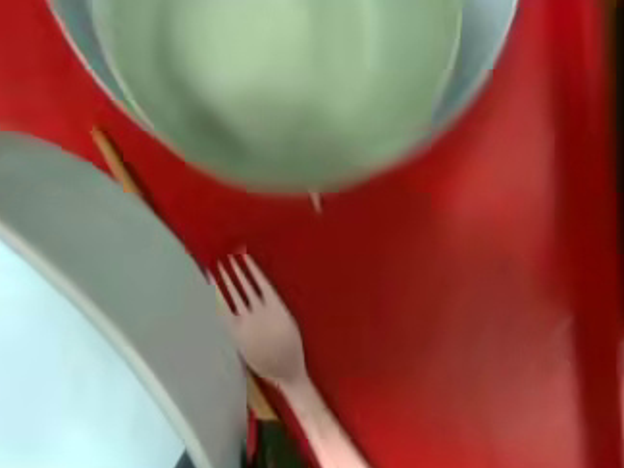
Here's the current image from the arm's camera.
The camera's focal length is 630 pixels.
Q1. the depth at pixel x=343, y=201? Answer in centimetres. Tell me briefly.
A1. From where the picture was taken, pixel x=343, y=201 is about 25.9 cm away.

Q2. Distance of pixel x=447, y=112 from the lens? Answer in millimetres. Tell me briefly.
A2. The camera sees pixel x=447, y=112 at a depth of 246 mm.

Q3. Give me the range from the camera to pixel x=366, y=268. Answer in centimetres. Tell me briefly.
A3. From where the picture was taken, pixel x=366, y=268 is about 26.4 cm away.

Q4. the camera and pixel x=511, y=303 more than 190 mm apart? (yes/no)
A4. Yes.

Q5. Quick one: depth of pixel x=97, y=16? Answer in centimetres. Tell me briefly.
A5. In camera coordinates, pixel x=97, y=16 has a depth of 21.7 cm.

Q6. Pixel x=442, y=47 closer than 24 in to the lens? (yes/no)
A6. Yes.

